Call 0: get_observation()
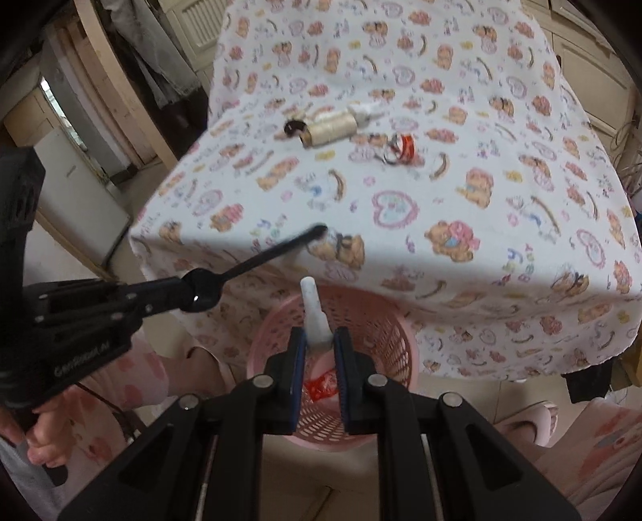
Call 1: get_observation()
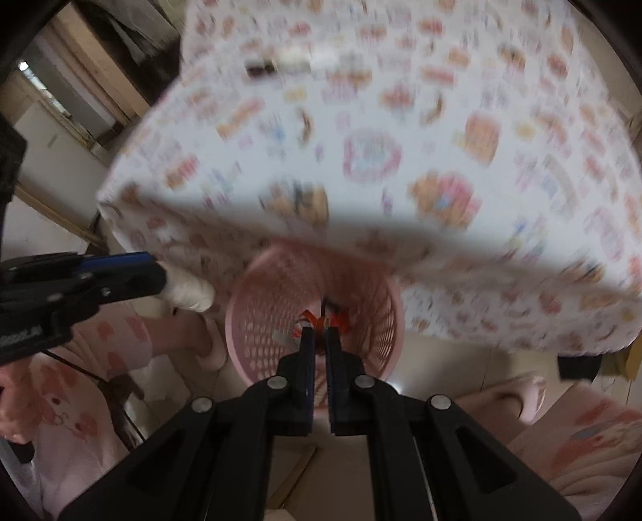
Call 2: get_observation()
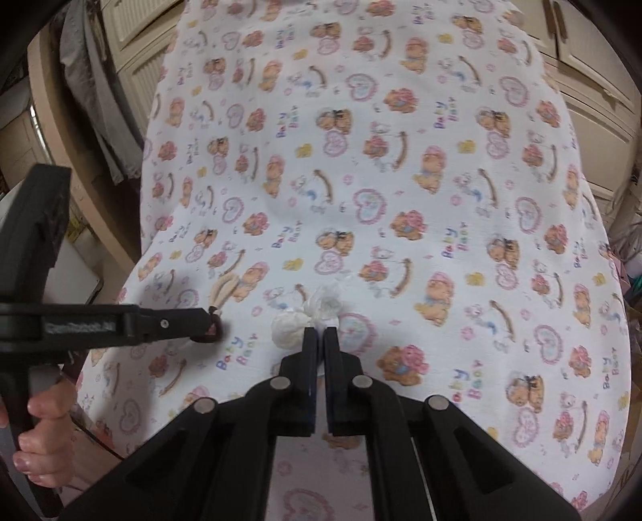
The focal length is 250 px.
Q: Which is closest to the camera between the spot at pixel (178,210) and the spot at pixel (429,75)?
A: The spot at pixel (429,75)
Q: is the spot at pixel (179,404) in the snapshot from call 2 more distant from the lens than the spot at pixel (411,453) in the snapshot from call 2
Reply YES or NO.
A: YES
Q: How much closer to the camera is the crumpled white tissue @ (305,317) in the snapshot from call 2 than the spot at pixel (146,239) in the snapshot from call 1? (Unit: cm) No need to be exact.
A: 15 centimeters
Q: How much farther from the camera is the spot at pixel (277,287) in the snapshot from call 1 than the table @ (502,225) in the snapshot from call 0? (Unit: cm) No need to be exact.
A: 29 centimeters
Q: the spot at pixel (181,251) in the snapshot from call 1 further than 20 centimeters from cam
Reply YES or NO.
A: YES
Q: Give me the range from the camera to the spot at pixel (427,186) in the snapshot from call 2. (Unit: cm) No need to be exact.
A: 21 centimeters
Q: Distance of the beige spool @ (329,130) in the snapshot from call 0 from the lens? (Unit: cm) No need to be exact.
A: 20 centimeters
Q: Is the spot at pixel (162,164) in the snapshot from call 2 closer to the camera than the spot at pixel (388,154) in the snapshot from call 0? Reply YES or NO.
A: NO
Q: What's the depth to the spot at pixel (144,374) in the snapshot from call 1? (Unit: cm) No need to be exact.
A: 56 centimeters
